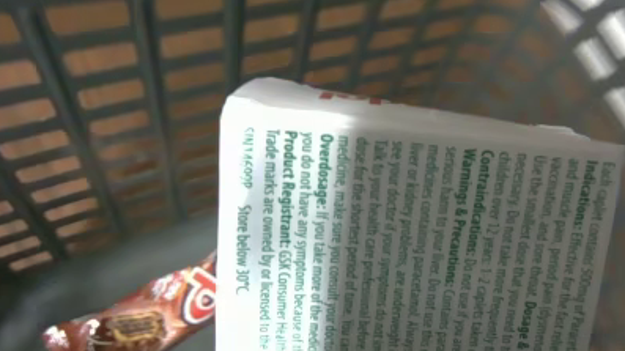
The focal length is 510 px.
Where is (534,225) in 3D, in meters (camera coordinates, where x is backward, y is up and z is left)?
(-0.060, -0.006, -0.028)

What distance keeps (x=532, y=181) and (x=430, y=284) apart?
18mm

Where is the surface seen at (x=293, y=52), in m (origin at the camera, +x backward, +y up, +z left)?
(-0.296, 0.068, 0.009)

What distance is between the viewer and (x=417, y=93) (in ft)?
1.251

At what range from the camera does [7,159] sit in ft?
0.938

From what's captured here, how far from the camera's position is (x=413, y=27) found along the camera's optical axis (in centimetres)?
31.5

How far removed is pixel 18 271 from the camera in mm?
351

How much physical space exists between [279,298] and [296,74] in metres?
0.261

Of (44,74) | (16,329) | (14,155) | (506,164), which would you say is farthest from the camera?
(16,329)

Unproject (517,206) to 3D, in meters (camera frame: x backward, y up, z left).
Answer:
(-0.059, -0.004, -0.025)

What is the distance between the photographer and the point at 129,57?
25.8cm

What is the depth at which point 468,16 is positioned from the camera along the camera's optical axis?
31.8 cm

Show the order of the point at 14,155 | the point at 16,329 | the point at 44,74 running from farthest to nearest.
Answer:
the point at 16,329 → the point at 14,155 → the point at 44,74

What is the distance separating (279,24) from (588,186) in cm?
23.4

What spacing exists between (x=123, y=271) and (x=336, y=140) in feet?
1.105

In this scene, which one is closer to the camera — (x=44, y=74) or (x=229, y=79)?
(x=44, y=74)

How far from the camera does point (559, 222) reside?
60mm

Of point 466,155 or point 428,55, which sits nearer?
point 466,155

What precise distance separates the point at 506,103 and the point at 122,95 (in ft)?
0.792

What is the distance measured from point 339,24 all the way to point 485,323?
248 mm

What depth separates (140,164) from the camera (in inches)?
13.21

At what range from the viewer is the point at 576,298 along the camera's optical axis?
0.202 feet

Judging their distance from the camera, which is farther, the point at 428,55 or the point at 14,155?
the point at 428,55
